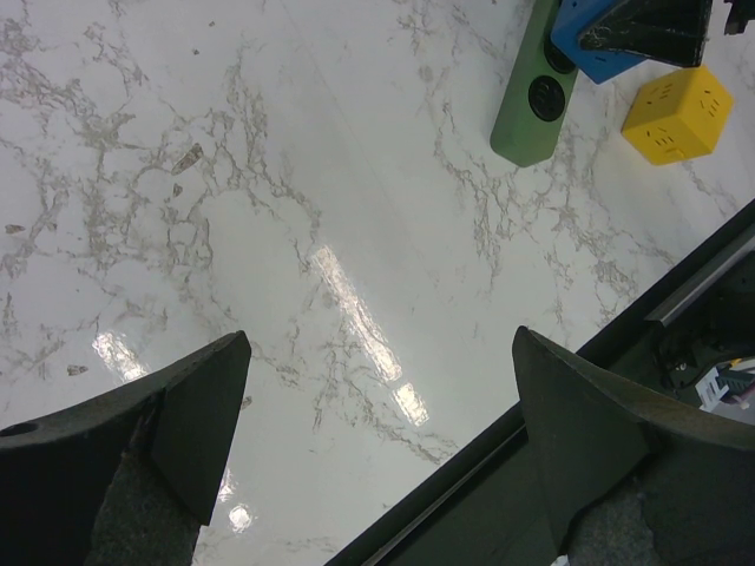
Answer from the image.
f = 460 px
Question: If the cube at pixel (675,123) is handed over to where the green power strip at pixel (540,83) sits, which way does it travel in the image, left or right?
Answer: left

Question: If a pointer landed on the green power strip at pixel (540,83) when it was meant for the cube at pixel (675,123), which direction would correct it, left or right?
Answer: right

